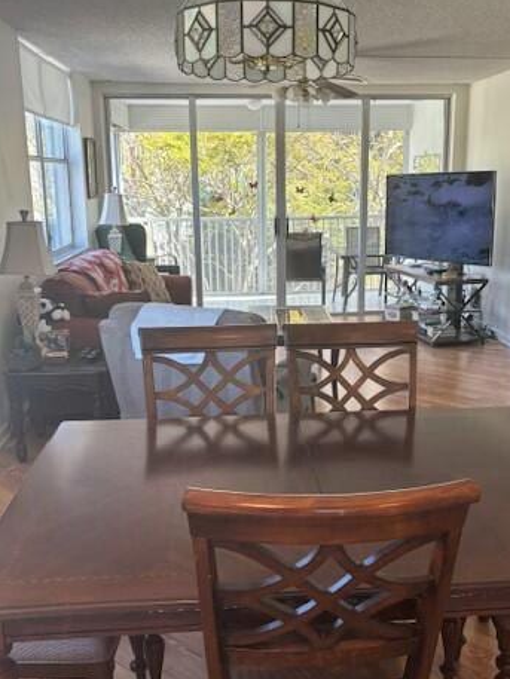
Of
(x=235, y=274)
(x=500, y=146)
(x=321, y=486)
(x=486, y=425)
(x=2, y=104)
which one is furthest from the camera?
(x=235, y=274)

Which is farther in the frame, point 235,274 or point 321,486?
point 235,274

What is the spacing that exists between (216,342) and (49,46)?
367 cm

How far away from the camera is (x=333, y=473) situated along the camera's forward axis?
65.9 inches

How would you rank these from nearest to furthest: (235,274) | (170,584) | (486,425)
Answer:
(170,584)
(486,425)
(235,274)

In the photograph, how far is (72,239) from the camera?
611 centimetres

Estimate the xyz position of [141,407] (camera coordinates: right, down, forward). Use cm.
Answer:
(-53, 32, 318)

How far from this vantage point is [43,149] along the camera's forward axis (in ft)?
17.7

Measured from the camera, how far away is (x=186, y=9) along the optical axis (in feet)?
4.66

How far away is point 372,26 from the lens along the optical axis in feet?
13.8

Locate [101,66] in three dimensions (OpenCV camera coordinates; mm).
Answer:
(-1278, -2290, 5713)

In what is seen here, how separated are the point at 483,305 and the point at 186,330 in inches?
196

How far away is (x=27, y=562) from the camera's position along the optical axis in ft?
4.30

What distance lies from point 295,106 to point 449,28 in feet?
9.20

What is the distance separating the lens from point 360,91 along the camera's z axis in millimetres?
6818

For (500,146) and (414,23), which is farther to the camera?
(500,146)

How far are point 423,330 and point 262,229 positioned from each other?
7.03ft

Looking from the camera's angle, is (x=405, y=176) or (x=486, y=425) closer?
(x=486, y=425)

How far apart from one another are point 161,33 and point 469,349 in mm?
3525

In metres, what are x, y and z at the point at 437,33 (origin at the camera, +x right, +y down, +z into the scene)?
(1.21, -2.02, 4.42)

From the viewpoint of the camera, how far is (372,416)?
2109mm

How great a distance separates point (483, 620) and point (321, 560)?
4.85ft

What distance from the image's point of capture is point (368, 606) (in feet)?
3.70
